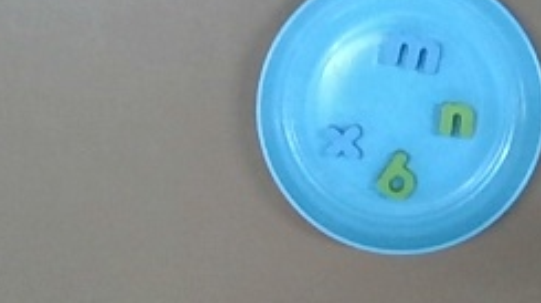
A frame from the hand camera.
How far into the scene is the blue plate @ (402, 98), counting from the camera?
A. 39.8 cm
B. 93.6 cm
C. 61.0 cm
C.
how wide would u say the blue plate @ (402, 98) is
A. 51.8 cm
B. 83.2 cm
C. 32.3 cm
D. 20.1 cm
D.
